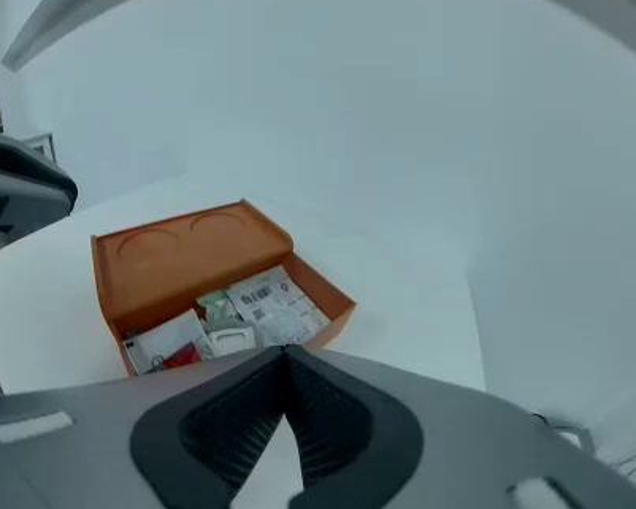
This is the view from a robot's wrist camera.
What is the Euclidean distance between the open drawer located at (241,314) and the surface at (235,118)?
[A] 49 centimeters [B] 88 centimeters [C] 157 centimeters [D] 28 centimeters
[A]
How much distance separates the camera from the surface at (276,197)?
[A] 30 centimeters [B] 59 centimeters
[B]
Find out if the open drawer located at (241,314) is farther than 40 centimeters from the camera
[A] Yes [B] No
[B]
